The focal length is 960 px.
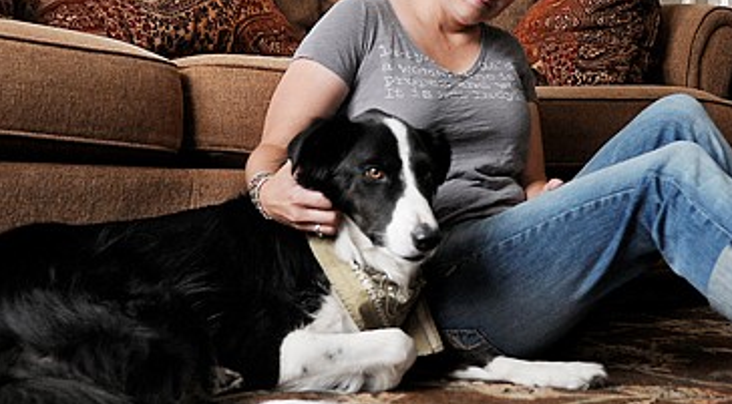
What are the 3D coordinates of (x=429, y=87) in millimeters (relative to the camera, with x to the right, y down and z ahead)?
(116, -209, 1739)

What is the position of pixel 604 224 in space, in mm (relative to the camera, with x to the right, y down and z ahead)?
(386, 36, 1531)

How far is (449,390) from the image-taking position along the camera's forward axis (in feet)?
5.33

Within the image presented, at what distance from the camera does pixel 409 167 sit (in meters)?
1.53

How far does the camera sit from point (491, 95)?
5.91ft

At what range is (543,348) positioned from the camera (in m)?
1.76

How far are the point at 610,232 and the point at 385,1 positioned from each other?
2.07 ft

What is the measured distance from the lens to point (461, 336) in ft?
5.67

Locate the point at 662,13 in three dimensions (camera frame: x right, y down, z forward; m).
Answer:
(0.94, -0.60, 2.96)

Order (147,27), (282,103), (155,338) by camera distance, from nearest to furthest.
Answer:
(155,338), (282,103), (147,27)

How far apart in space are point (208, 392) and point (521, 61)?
918mm

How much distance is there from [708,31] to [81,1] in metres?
1.82

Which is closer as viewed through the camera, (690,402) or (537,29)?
(690,402)

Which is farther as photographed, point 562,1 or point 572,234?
point 562,1

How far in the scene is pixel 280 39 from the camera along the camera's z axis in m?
2.86

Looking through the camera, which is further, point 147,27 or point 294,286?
point 147,27

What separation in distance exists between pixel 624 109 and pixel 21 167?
149 centimetres

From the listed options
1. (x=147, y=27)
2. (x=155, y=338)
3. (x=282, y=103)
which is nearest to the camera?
(x=155, y=338)

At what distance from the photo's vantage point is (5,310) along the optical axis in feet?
4.62

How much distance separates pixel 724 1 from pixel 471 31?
251 cm

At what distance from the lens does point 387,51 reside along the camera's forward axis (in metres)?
1.74

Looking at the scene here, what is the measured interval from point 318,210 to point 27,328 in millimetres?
450

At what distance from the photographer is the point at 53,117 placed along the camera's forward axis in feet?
6.22
